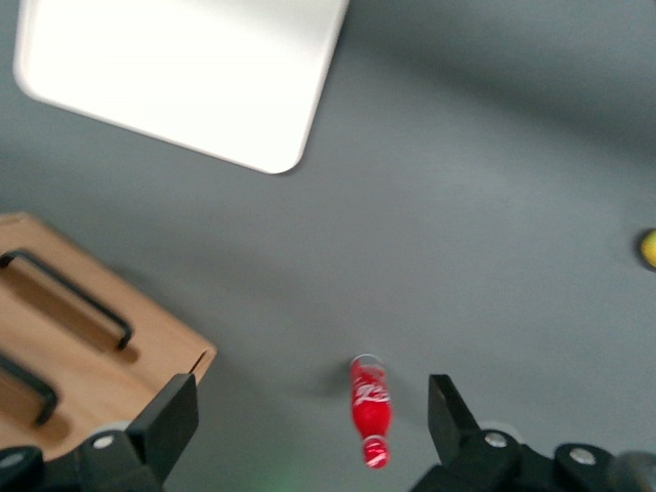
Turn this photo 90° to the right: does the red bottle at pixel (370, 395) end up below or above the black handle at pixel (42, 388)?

below

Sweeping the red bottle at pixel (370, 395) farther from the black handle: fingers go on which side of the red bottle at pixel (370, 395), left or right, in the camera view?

left

